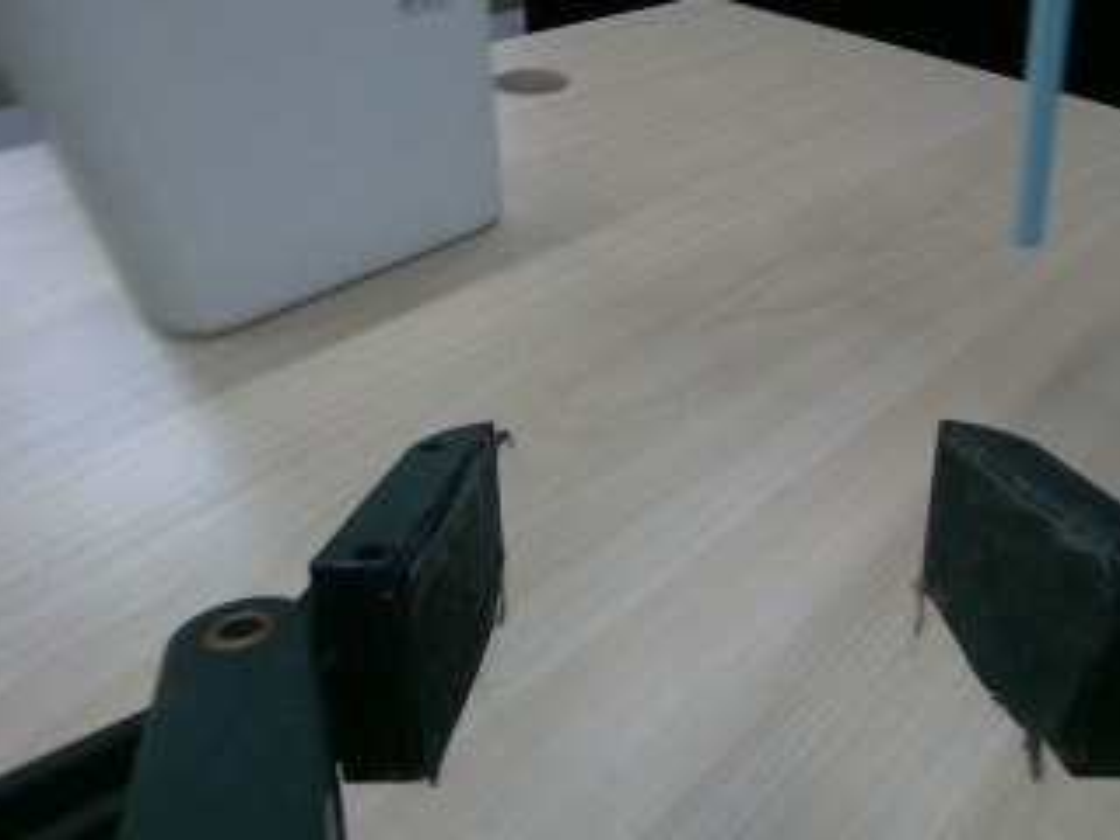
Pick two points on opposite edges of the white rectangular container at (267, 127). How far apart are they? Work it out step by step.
Physical span ≈ 13.9 cm
Edges: (64, 166), (495, 166)
Span in pixels = 495 - 64 = 431 px
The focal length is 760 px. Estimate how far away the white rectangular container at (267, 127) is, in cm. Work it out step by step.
Distance from the camera = focal length * physical span / span in pixels = 760 * 13.9 / 431 = 24.5 cm
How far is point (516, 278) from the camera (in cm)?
29.8
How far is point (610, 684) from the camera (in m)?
0.172
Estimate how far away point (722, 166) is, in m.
0.382
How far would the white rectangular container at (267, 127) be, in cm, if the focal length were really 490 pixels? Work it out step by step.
Distance from the camera = focal length * physical span / span in pixels = 490 * 13.9 / 431 = 15.8 cm
